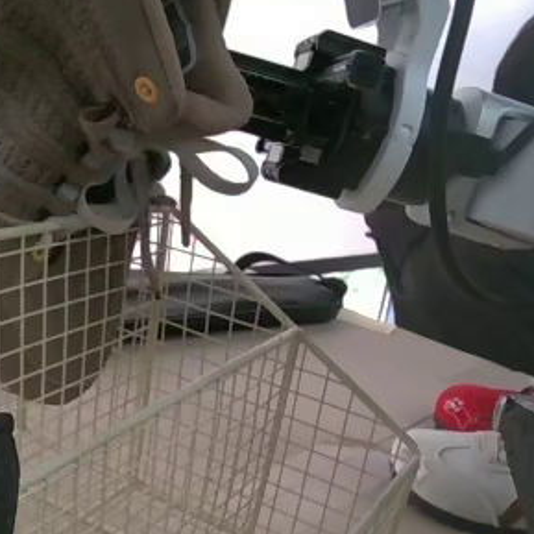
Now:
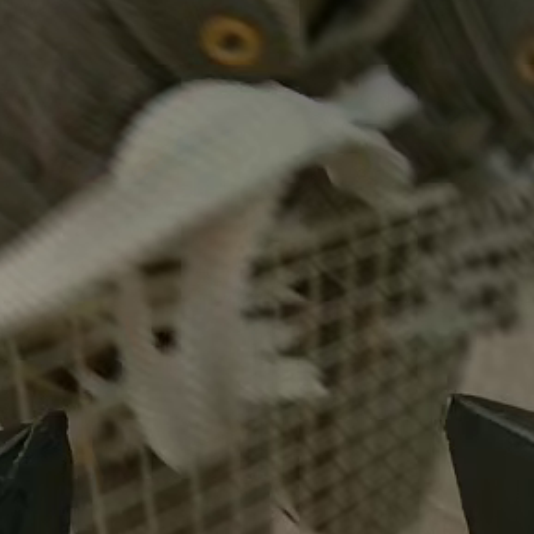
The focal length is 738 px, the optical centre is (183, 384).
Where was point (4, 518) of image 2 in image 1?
on the gripper
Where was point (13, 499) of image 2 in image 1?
on the gripper
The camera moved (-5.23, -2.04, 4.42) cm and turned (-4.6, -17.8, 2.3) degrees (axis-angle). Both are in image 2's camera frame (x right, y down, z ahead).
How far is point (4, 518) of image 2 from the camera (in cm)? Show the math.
Match in image 1: it moves with the camera, so can't triangulate
Estimated depth ≈ 7.1 cm
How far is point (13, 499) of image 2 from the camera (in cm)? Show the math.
Match in image 1: it moves with the camera, so can't triangulate
Estimated depth ≈ 7.3 cm
